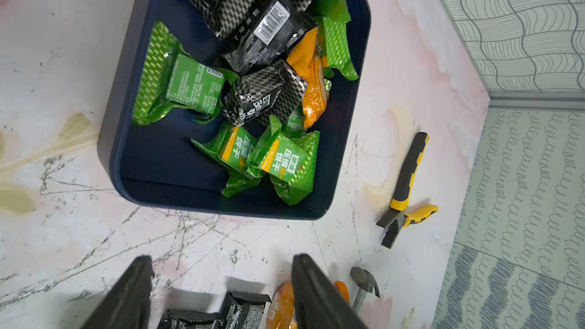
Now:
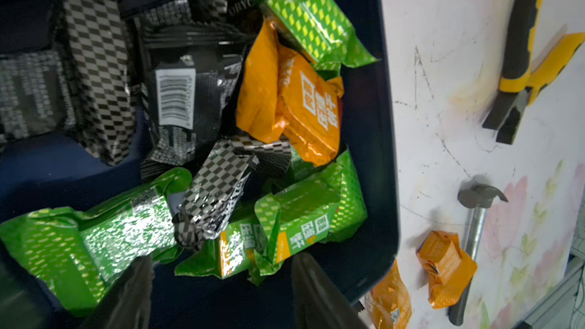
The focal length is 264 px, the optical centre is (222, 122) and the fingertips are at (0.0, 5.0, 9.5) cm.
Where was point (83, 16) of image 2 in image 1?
out of view
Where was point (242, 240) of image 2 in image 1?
[241, 148]
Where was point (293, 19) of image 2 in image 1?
[330, 35]
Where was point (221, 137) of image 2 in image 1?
[275, 62]
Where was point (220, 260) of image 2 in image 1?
[225, 148]
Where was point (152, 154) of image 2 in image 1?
[227, 54]
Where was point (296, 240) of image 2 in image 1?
[278, 159]
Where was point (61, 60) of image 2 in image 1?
out of view
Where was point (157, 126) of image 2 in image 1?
[248, 35]
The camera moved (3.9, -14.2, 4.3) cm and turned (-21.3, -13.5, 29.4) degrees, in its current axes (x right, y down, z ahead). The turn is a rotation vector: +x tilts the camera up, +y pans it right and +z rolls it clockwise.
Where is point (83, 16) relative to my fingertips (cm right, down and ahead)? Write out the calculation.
Match in image 1: out of view, so can't triangulate
Depth by eye ~ 9.6 cm
Right of the camera ~ -5.1 cm
Down from the camera ~ -3.6 cm
Offset = (right, down, depth) - fingertips = (-5.1, -3.6, 9.6) - (0.0, 5.0, 9.5) = (-5.1, -8.6, 0.1) cm
Between the fingers? no
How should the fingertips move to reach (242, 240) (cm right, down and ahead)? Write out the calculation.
Match in image 1: (241, 148)
Lens distortion: small
Without the rotation = (241, 148) rotated by (21.3, 13.5, -29.4) degrees = (291, 20)
Disparity in y = 20 - 240 = -220 px
Pixels from centre = 20 - 122 = -102 px
Depth = (focal length * move down - pixels from centre * move ahead) / disparity = (264 * (-14.2) - (-102) * 4.3) / (-220) = (-3748.8 - (-438.6)) / (-220) = -3310.2 / (-220) = 15.0 cm
Right of the camera ~ 1.1 cm
Down from the camera ~ 6.3 cm
Offset = (right, down, depth) - fingertips = (1.1, 6.3, 15.0) - (0.0, 5.0, 9.5) = (1.1, 1.3, 5.5) cm
Between the fingers? no
